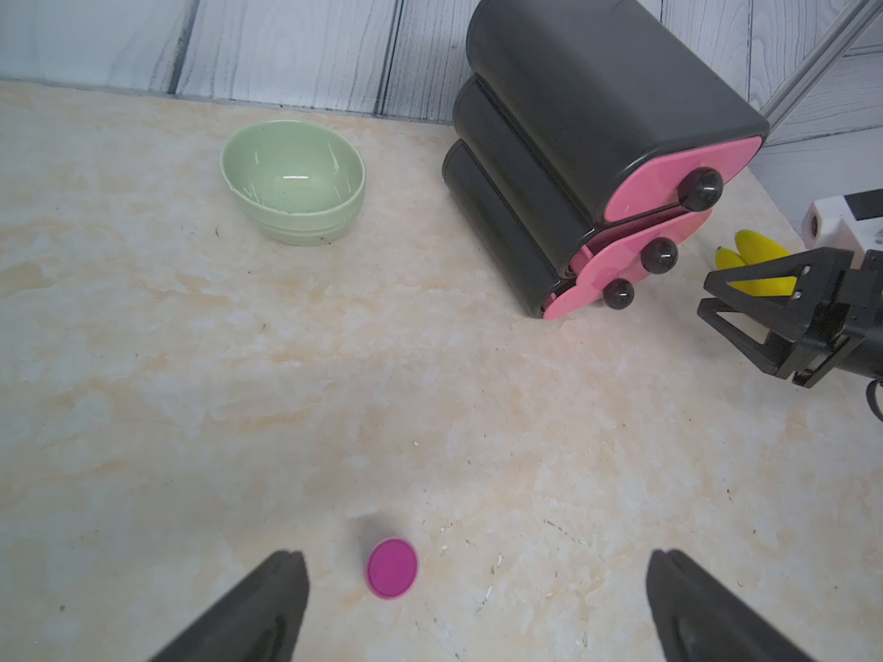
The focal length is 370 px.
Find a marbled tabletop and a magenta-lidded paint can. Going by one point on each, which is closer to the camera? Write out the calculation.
Marbled tabletop: pixel (439, 401), depth ≈ 31.2 cm
Magenta-lidded paint can: pixel (393, 567), depth ≈ 22.6 cm
Depths: 22.6 < 31.2
Closer to the camera: magenta-lidded paint can
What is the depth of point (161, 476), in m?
0.242
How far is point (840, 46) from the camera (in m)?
0.529
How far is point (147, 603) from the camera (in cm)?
21.3
